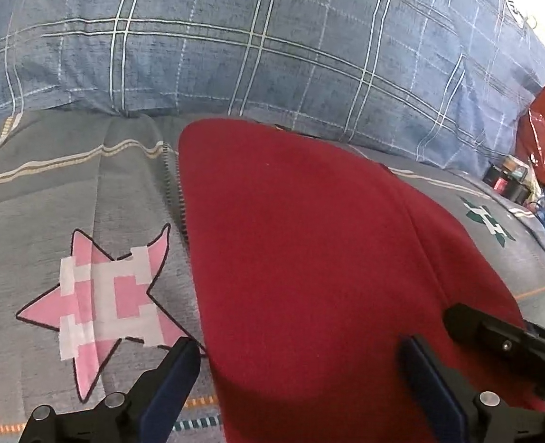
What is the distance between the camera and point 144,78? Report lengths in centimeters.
27.8 centimeters.
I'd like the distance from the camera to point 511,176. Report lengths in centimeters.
48.0 centimeters.
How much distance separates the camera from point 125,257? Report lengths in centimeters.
15.6 centimeters.
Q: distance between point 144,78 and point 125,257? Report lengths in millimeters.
225 millimeters.
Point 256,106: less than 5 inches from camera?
No.
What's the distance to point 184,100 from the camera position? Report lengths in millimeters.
314 millimeters.
